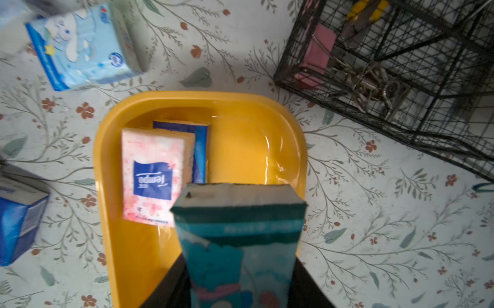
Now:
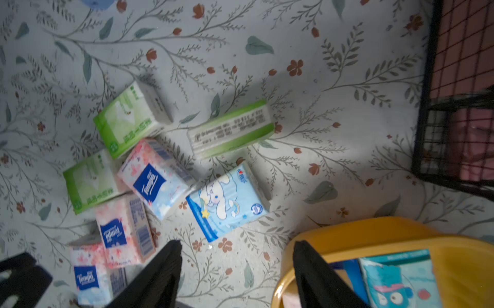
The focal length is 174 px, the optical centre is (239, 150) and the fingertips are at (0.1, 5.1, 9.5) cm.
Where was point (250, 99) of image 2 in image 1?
out of view
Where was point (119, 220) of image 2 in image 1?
out of view
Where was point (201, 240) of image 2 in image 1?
[54, 99]
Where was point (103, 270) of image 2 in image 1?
out of view
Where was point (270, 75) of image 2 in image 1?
out of view
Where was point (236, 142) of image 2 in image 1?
out of view
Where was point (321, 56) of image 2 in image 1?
out of view
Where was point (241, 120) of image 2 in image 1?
out of view
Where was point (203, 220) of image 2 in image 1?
[47, 58]
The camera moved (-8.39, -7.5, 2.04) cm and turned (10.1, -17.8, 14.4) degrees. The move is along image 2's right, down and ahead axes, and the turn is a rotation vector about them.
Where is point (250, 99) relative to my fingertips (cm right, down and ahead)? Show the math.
Match in image 1: out of view, so can't triangulate
Depth ≈ 19.6 cm
Right of the camera ≈ 1.3 cm
Down from the camera ≈ -5.4 cm
From the fingertips = (right, down, depth) − fingertips = (1.3, -5.4, 19.6) − (0.1, 5.1, 9.5) = (1.2, -10.5, 10.1) cm
Between the fingers? no
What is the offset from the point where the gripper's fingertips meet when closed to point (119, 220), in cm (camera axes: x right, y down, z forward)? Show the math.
Match in image 1: out of view, so can't triangulate
Depth ≈ 20.0 cm
Right of the camera ≈ -13.8 cm
Down from the camera ≈ 7.5 cm
From the fingertips = (right, down, depth) − fingertips = (-13.8, 7.5, 20.0) − (0.1, 5.1, 9.5) = (-13.9, 2.4, 10.5) cm
Between the fingers? no
